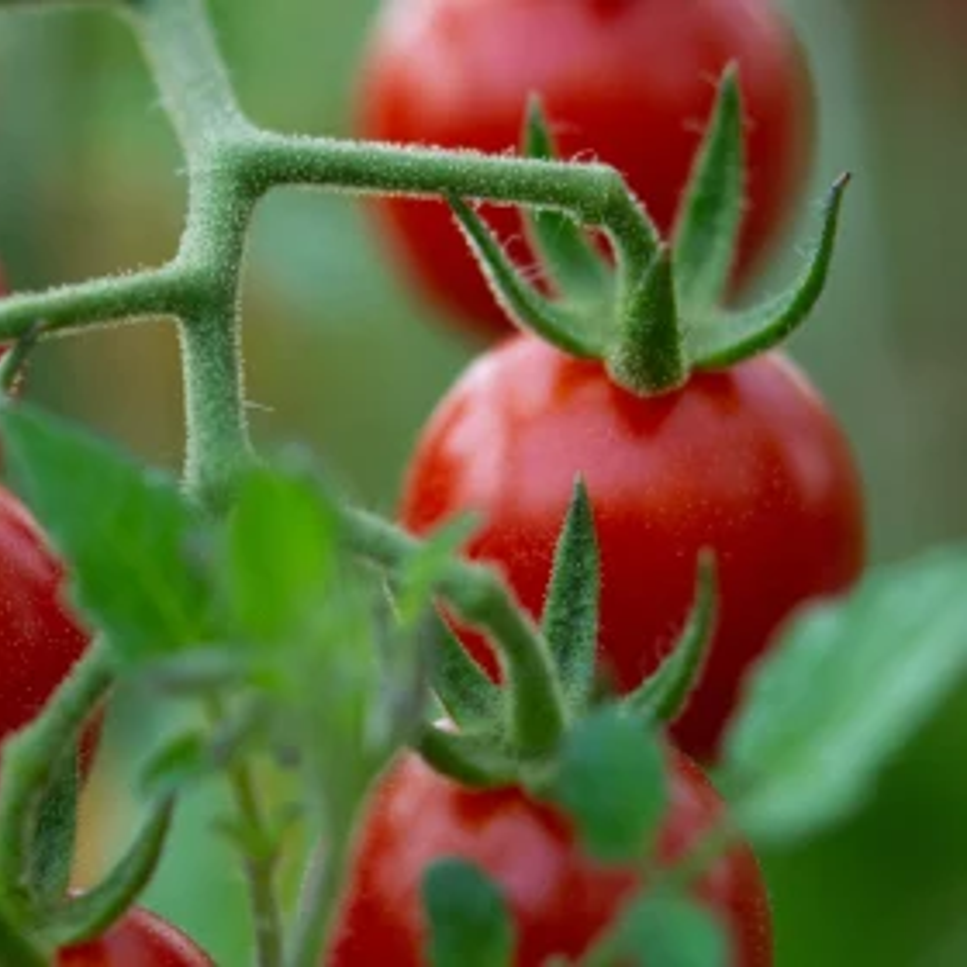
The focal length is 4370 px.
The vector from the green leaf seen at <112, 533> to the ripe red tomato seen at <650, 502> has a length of 7cm.
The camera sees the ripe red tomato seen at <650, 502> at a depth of 28cm.
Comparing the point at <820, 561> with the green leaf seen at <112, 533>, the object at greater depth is the point at <820, 561>.
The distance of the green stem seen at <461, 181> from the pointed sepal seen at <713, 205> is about 3cm.
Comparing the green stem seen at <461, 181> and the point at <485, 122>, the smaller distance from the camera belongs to the green stem seen at <461, 181>.
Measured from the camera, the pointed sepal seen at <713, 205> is 28cm away.
